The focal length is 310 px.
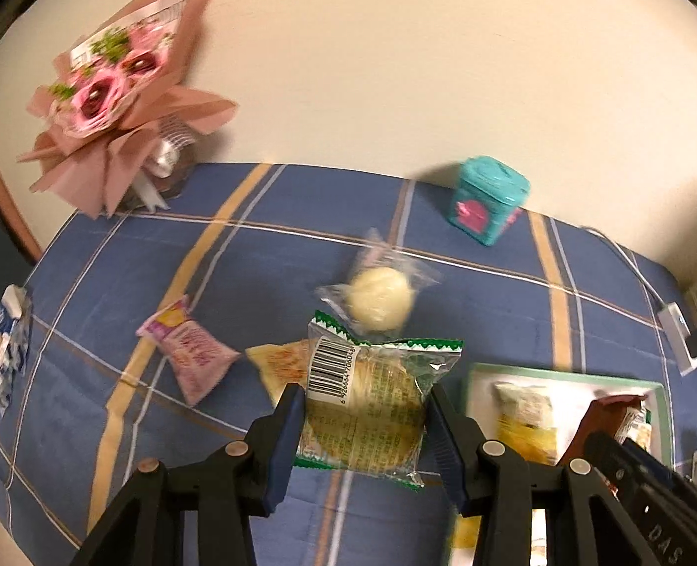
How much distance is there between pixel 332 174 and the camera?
1.443 feet

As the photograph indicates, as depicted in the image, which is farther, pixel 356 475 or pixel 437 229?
pixel 437 229

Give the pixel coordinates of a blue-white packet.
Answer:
(3, 339)

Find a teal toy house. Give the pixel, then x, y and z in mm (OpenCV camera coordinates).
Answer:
[488, 198], at (157, -99, 311)

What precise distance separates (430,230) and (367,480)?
0.954 ft

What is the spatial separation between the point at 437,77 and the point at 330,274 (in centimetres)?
29.0

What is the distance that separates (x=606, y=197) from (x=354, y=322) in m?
0.454

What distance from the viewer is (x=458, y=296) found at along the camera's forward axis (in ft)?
1.005

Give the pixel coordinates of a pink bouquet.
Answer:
(120,102)

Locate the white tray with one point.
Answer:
[560, 371]

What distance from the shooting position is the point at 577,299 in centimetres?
30.6

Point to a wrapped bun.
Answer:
(380,297)

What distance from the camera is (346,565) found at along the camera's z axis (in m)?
0.157

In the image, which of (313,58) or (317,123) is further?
(317,123)

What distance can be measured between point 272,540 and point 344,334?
193mm

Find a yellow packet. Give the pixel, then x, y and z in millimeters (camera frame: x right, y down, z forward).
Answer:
(279, 360), at (-56, 61, 233)

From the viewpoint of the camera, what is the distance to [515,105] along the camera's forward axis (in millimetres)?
309

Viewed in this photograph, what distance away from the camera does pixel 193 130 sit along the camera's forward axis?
0.342 m

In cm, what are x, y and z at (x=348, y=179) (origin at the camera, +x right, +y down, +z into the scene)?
(0.0, -15.4, 43.2)

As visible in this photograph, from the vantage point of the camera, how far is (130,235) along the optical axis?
37.0cm

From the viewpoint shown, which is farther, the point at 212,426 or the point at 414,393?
the point at 212,426

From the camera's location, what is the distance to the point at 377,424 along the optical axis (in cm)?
10.6

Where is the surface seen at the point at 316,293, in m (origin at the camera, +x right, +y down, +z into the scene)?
(-0.032, 0.011, 0.306)
